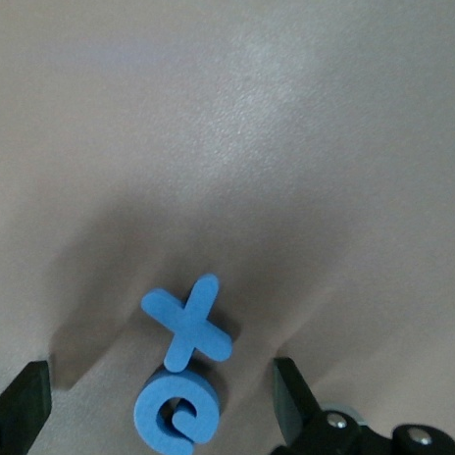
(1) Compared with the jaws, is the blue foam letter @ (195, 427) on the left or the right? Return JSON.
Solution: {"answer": "right"}
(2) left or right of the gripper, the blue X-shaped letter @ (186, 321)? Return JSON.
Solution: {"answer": "right"}
